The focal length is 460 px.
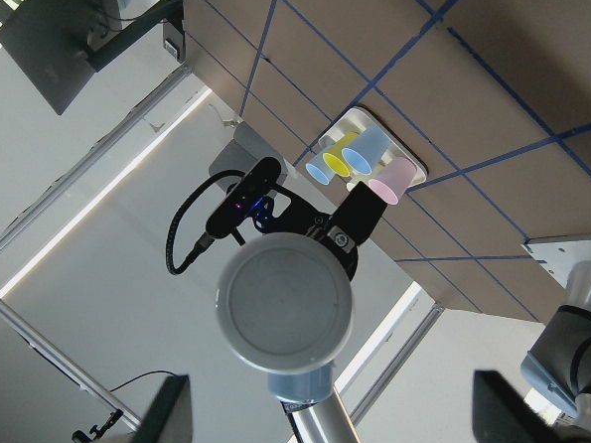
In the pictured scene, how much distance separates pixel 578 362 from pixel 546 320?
457 mm

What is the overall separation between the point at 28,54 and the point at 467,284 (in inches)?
48.84

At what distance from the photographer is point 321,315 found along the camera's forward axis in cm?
28.9

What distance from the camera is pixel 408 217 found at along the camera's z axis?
120.4 centimetres

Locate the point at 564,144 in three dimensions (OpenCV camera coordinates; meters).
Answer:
(0.375, -0.107, 0.642)

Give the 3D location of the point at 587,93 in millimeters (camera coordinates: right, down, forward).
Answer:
(352, -154, 553)

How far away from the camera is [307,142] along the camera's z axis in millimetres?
1295

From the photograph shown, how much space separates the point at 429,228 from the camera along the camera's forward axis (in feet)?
3.838

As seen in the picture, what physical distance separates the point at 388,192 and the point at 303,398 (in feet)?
1.821

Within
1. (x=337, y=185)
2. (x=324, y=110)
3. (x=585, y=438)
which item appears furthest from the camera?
(x=337, y=185)

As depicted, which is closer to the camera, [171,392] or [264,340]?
[171,392]

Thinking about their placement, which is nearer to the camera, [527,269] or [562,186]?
[562,186]

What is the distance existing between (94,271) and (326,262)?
95.17 inches

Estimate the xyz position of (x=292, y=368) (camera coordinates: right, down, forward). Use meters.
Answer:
(-0.002, 0.091, 0.288)

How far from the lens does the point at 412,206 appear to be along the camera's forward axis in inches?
44.70

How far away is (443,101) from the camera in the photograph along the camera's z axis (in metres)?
0.750

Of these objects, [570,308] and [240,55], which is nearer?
[570,308]

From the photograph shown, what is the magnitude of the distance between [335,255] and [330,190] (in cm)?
119.3

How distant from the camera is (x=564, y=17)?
499 millimetres

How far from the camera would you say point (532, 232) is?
2.847ft

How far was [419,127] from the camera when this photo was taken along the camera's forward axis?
85.6 cm

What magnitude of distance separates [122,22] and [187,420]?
1469mm

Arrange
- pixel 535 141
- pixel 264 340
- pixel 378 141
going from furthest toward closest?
1. pixel 378 141
2. pixel 535 141
3. pixel 264 340
